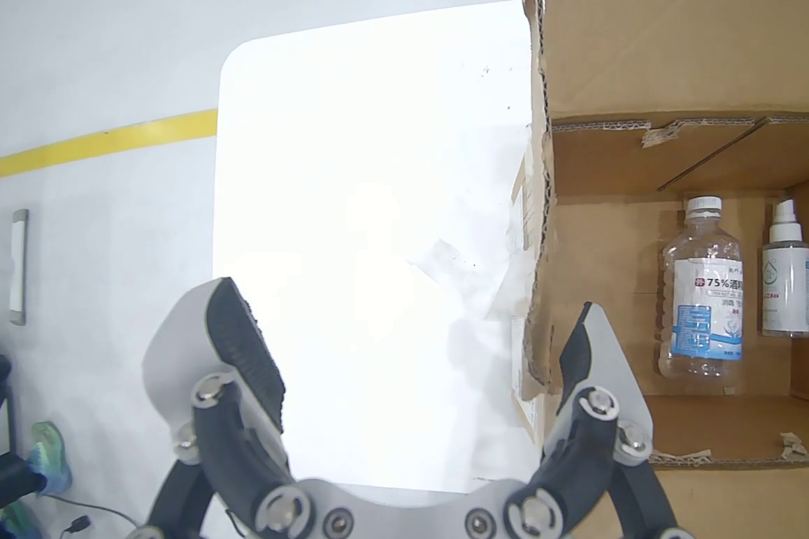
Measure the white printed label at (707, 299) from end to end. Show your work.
Actual size ≈ 9.0 cm
Edge pixels: (706, 356), (709, 259)
Size in the image = √((709 - 706)² + (356 - 259)²) = 97 px
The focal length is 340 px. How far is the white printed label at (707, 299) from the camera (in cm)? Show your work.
Distance from the camera = focal length · actual size / size in the image = 340 · 9.0 / 97 = 31.5 cm
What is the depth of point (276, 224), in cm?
43.3
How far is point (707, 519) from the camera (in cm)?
19.0
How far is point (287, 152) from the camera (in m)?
0.435
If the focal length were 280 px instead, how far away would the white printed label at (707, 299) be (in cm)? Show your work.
Distance from the camera = focal length · actual size / size in the image = 280 · 9.0 / 97 = 26.0 cm
